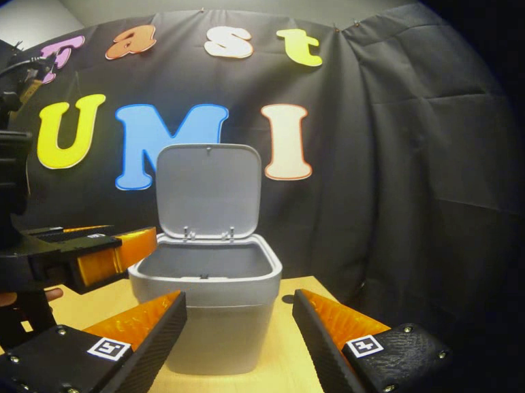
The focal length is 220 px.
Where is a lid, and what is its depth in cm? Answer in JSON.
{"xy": [208, 173], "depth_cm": 39.1}
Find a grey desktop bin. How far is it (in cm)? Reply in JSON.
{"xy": [214, 261], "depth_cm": 43.2}
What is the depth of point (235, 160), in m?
0.389
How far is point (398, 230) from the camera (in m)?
0.636
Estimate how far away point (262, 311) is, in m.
0.248
